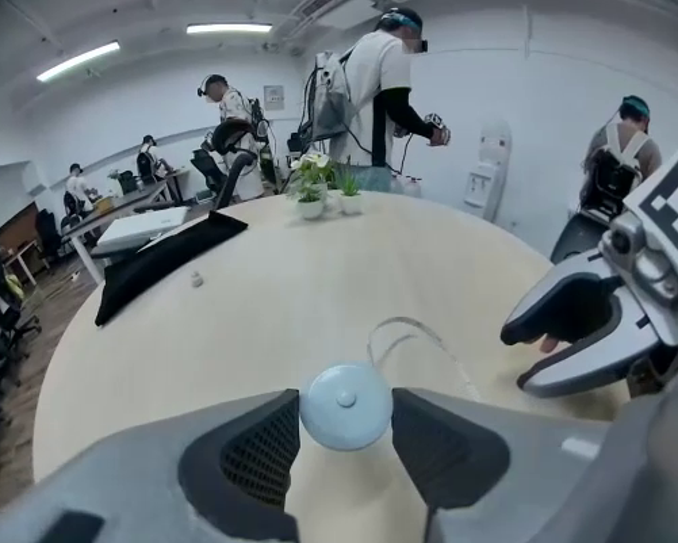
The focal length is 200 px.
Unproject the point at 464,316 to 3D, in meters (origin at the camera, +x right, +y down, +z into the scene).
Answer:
(0.152, 0.052, 0.219)

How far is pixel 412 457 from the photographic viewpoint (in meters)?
0.076

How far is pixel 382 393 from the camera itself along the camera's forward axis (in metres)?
0.109

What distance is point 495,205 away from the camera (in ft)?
6.064

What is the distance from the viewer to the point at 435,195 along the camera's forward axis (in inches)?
95.49

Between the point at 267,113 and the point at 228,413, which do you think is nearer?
the point at 228,413

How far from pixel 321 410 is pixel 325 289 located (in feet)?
0.578

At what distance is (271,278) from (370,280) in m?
0.144

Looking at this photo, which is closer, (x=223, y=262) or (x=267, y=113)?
(x=223, y=262)

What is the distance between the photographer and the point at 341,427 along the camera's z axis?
10.0 centimetres

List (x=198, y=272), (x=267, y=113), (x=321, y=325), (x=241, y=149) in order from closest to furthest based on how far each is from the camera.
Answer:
1. (x=321, y=325)
2. (x=198, y=272)
3. (x=241, y=149)
4. (x=267, y=113)

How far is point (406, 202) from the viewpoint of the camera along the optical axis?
0.607 m

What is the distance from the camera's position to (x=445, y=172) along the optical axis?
2.216 metres

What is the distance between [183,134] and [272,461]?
16.812 ft

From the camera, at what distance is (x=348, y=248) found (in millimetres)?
362

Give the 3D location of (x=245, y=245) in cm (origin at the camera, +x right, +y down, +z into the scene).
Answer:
(-18.6, -5.3, 39.1)

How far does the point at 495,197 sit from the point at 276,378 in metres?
2.515

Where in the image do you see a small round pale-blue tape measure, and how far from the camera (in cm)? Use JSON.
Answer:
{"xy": [347, 408], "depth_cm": 10.6}
